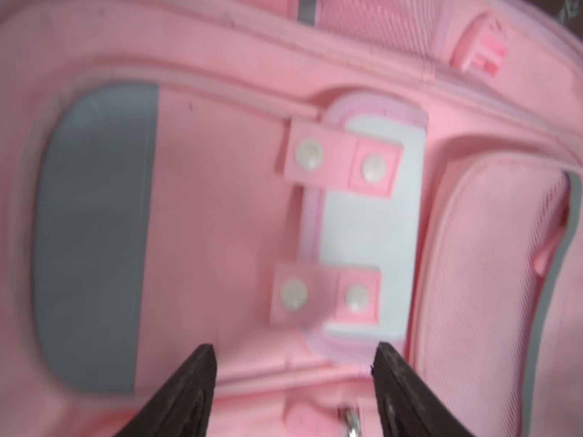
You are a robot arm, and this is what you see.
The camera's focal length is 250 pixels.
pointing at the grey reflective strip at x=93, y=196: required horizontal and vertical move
72mm to the left, 55mm up
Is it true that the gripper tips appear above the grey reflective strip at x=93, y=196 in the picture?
no
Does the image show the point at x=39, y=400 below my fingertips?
yes
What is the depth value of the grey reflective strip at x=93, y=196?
87mm
